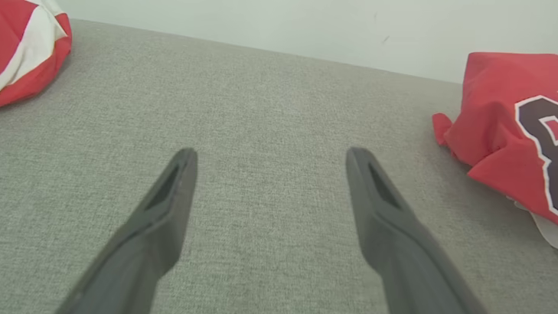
[request] Guess how far point x=516, y=158 is from the lens.
Options: 37.3 centimeters | 15.0 centimeters | 58.7 centimeters | 23.6 centimeters
[reply] 23.6 centimeters
[request] Estimate the distance between the camera and point x=470, y=9.
Options: 63.0 centimeters | 29.0 centimeters
[reply] 63.0 centimeters
[request] How far do you reckon point x=470, y=9 is from point x=102, y=125?
Options: 62.7 centimeters | 42.0 centimeters
[reply] 62.7 centimeters
[request] For this photo, is point x=102, y=125 or point x=488, y=285 closer to the camera?
Options: point x=102, y=125 | point x=488, y=285
[reply] point x=488, y=285
